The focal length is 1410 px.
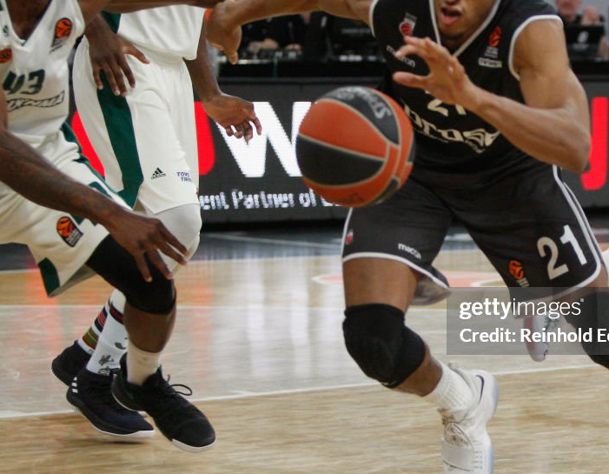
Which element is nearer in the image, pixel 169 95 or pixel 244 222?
pixel 169 95

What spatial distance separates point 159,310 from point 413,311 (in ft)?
11.3

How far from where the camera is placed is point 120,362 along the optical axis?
17.9 feet

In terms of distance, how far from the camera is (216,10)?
4.91 metres

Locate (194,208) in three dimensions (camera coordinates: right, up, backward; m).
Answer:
(-0.43, 0.11, -5.52)

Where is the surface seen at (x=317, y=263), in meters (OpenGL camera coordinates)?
(0.09, -0.19, -9.97)

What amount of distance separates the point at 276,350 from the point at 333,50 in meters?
5.74

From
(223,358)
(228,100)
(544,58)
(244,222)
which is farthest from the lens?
(244,222)

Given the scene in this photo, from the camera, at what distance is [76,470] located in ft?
16.2

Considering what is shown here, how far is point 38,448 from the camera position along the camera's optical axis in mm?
5185

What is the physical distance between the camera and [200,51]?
19.6ft

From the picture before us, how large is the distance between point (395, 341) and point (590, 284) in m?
0.65

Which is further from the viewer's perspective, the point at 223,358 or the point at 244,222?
the point at 244,222

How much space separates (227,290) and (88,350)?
9.84ft

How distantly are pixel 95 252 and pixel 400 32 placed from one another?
1.22 metres

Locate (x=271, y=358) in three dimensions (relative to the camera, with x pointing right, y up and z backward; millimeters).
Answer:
(-159, -587, -6819)

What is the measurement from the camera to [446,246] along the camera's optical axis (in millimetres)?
11032

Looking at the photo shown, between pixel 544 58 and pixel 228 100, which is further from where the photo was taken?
pixel 228 100

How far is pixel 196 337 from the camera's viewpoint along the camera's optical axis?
24.0ft

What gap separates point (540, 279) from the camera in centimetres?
451

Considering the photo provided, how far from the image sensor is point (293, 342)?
7.20 meters

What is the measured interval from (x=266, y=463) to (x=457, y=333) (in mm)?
2700

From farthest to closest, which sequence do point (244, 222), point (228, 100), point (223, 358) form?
point (244, 222) > point (223, 358) > point (228, 100)
